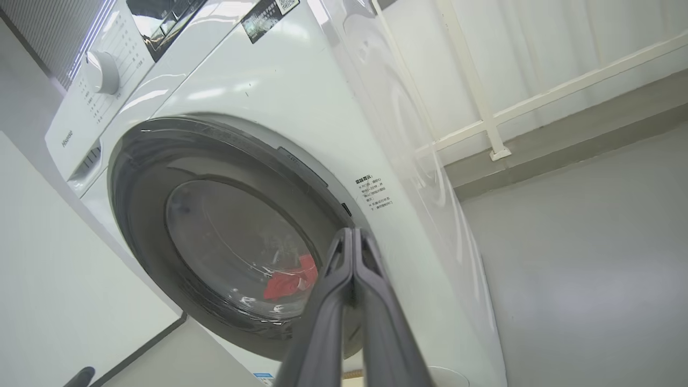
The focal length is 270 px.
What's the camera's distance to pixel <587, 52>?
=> 84.7 cm
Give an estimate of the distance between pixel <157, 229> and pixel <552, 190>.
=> 107.9 cm
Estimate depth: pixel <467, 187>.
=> 99.8 cm
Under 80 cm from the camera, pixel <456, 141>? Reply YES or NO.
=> NO
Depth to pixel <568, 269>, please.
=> 59.3 cm
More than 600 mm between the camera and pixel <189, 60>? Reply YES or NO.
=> NO
